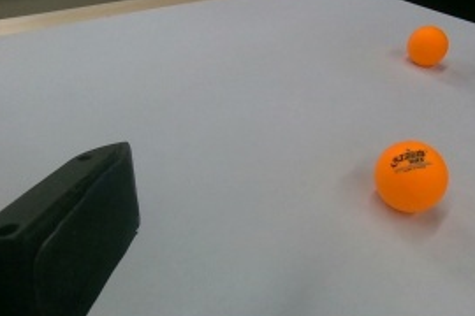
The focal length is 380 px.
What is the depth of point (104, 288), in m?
0.165
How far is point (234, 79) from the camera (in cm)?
32.7
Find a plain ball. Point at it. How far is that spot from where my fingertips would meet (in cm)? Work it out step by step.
Where the fingertips would meet: pixel (312, 157), depth ≈ 11.4 cm
Plain ball: pixel (428, 46), depth ≈ 37.4 cm
Forward = object depth - fingertip depth = 37.4 - 11.4 = 26.0 cm
Right of the fingertips ≈ 13.6 cm
Down from the fingertips ≈ -9.2 cm
Total distance = √(forward² + right² + down²) = √(26.0² + 13.6² + (-9.2)²) = 30.8 cm
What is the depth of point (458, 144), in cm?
28.6
